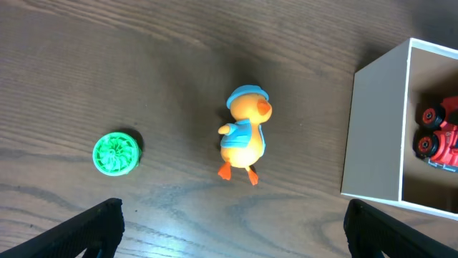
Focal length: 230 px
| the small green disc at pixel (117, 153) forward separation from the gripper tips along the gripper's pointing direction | 163 millimeters. |
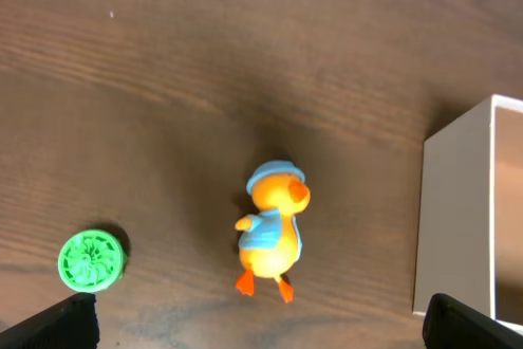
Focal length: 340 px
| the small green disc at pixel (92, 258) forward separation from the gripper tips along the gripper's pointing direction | 161 millimeters. |
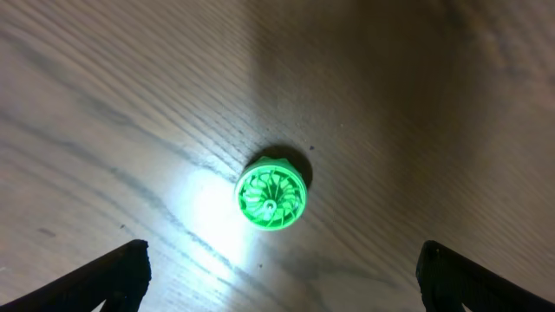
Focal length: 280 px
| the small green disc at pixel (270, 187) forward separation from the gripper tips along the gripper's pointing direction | 98 millimeters. |
